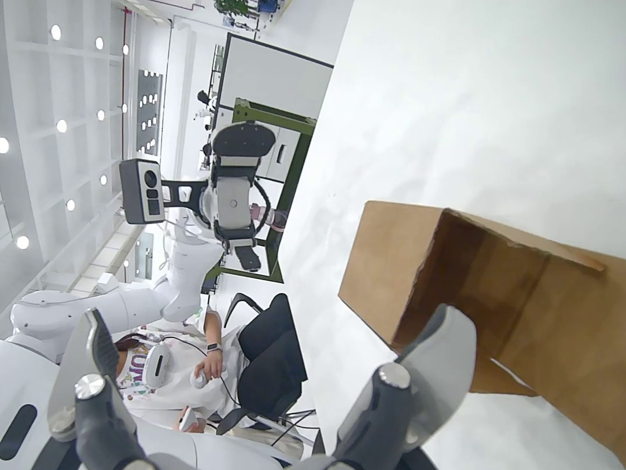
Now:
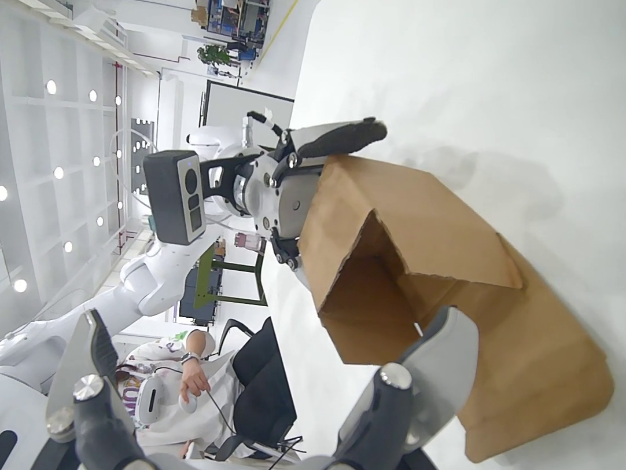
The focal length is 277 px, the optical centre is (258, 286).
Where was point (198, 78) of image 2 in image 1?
[213, 29]
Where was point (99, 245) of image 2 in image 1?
[102, 204]
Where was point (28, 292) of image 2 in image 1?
[30, 249]
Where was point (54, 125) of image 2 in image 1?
[57, 74]
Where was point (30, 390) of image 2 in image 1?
[48, 362]
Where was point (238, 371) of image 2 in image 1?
[243, 346]
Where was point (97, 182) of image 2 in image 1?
[101, 137]
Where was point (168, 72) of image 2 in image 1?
[180, 21]
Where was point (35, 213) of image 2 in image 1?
[37, 168]
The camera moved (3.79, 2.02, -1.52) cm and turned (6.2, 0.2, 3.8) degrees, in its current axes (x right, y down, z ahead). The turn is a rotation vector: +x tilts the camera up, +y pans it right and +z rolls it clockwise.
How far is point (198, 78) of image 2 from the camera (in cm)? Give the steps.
Same point in image 1: (213, 29)
Lens distortion: too large to triangulate
Estimated depth ≈ 507.0 cm
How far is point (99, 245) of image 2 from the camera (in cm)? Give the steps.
Same point in image 1: (102, 204)
Lens distortion: small
Corrected for the turn = (102, 204) rotated by (-6.2, -0.2, -3.8) degrees = (100, 246)
Parallax in x = 100 − 99 = 1 px, too small to triangulate
Estimated depth ≈ 619.0 cm
